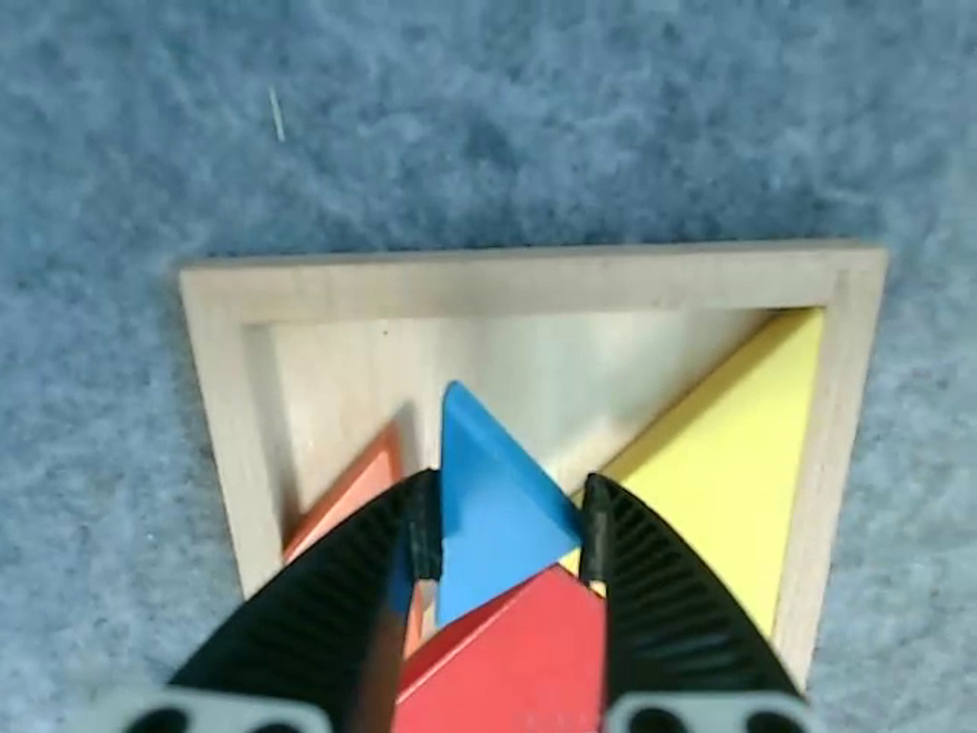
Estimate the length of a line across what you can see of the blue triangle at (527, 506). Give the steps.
Physical span ≈ 2.3 cm
Endpoints: (440, 504), (576, 508)
Span in the image = √((576 - 440)² + (508 - 504)²) = 136 px
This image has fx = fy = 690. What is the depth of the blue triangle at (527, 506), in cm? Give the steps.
Distance from the camera = focal length · physical span / span in the image = 690 · 2.3 / 136 = 11.7 cm
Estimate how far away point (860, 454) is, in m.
0.142
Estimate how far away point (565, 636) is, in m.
0.145
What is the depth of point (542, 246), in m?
0.123
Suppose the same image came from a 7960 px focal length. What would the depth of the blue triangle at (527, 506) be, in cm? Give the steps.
Distance from the camera = focal length · physical span / span in the image = 7960 · 2.3 / 136 = 134.6 cm
